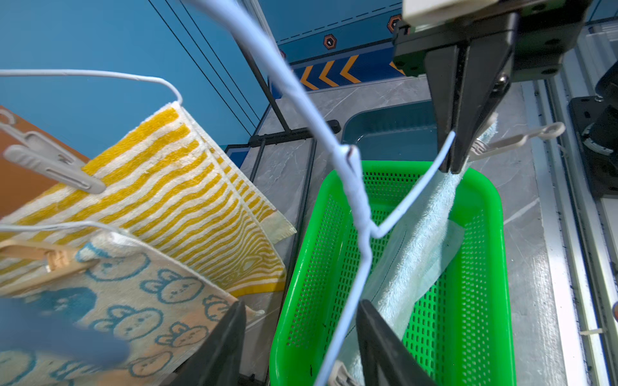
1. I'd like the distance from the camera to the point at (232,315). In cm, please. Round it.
8 centimetres
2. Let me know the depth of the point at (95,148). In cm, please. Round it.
41 centimetres
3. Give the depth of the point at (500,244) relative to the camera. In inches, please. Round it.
11 inches
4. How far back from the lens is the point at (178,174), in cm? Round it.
22 centimetres
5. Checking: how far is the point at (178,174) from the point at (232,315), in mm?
184 millimetres
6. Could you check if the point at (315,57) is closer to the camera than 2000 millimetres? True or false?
true
